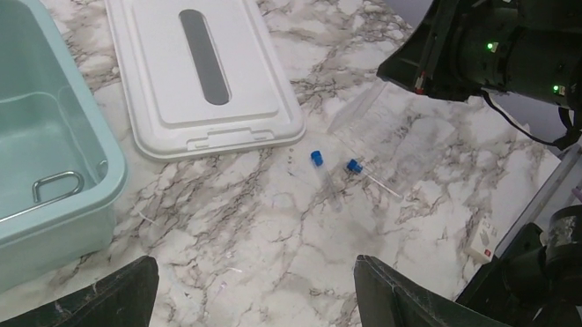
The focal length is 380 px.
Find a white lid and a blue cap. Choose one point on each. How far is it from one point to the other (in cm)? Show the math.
White lid: at (214, 107), depth ≈ 47.1 cm
Blue cap: at (315, 154), depth ≈ 48.6 cm
Offset in the image plane ≈ 13.8 cm
Depth offset = 48.6 - 47.1 = 1.5 cm
Total distance = √(offset in the image plane² + depth offset²) = √(13.8² + 1.5²) = 13.9 cm
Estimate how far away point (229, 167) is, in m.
0.46
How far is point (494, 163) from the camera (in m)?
0.57
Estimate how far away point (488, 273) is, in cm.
47.9
